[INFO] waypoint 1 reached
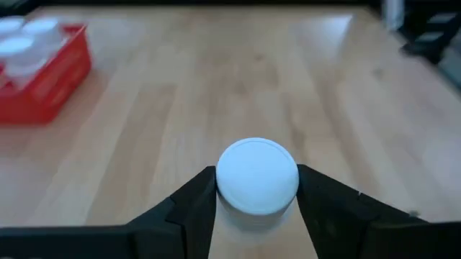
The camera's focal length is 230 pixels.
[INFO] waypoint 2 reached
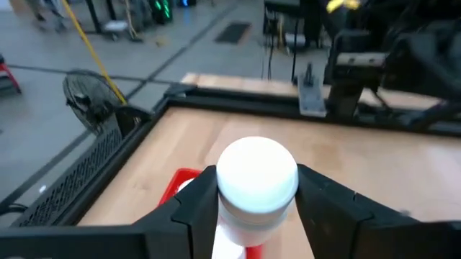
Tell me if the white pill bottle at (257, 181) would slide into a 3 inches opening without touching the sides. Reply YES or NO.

YES

